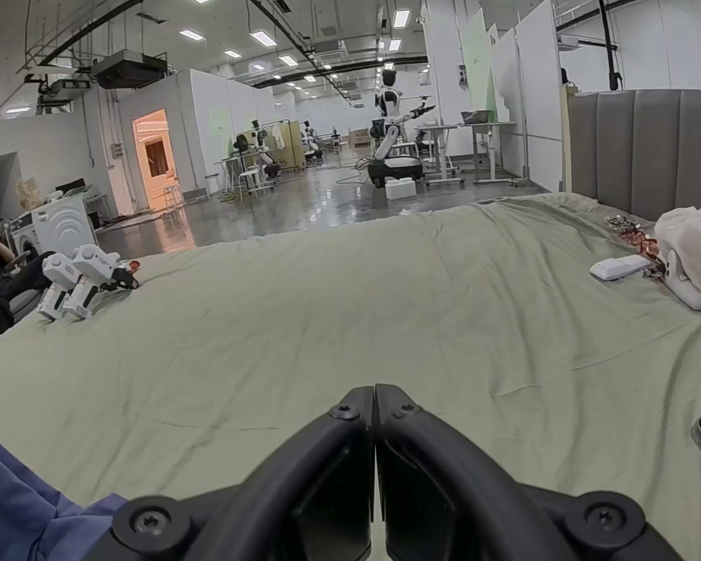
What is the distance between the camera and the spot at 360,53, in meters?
Depth: 6.101 m.

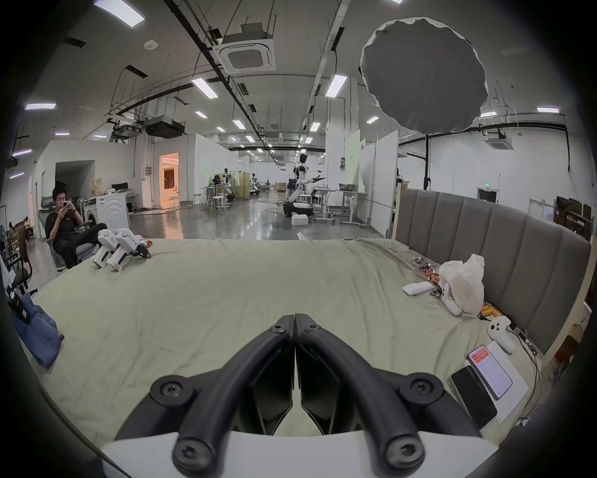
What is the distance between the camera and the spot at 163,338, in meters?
Depth: 0.285 m.

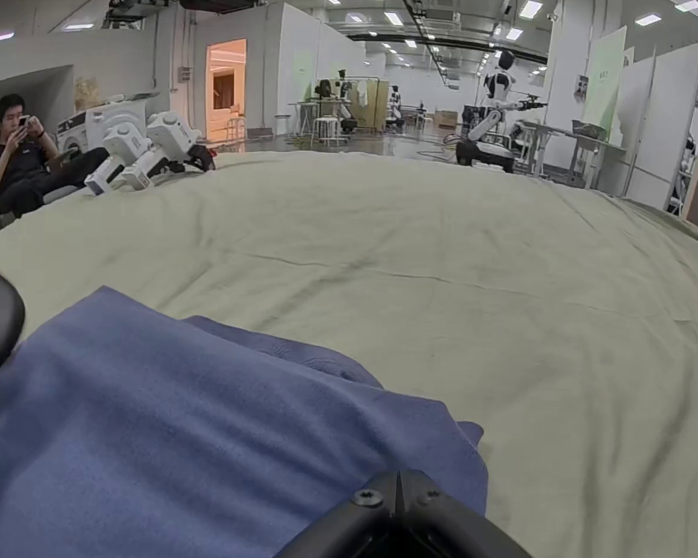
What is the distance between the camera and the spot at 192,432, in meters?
Depth: 0.126 m.

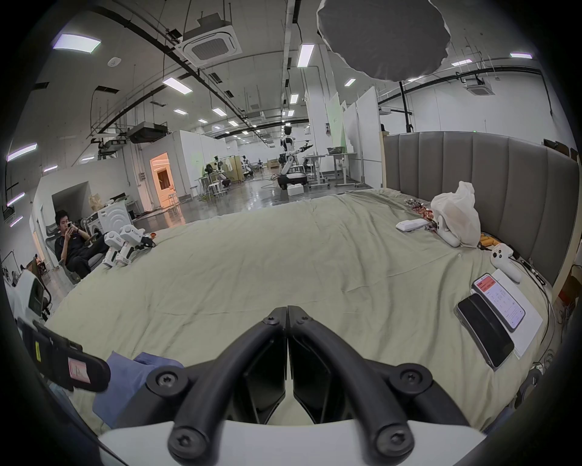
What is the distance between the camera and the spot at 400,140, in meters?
Depth: 0.735 m.

